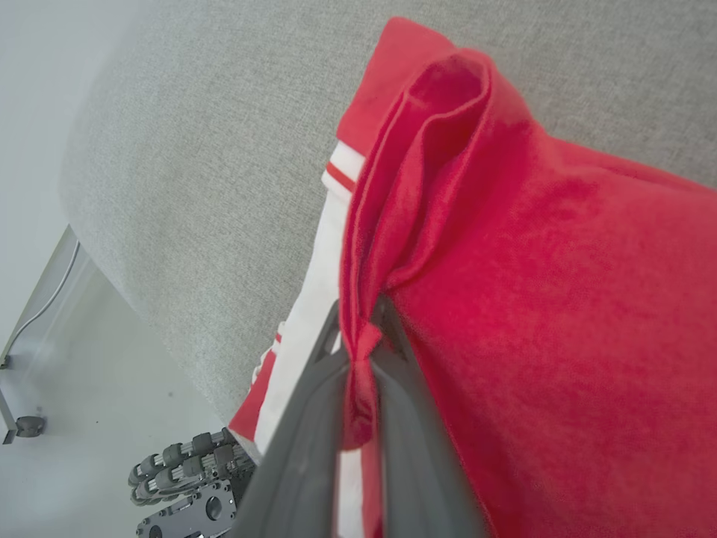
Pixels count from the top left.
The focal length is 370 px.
Question: Distance of pixel (220, 237) from the lens? I need it in inches.
Answer: about 8.7 inches

Question: Distance of pixel (252, 280) from the lens? I need it in inches.
Answer: about 7.7 inches

Question: Distance of pixel (155, 22) from the lens? I need it in inches.
Answer: about 13.9 inches

Question: Distance of pixel (538, 106) from the lens? I need it in inches.
Answer: about 5.2 inches

Question: Distance of pixel (286, 175) from the lens? I need it in inches.
Answer: about 7.8 inches

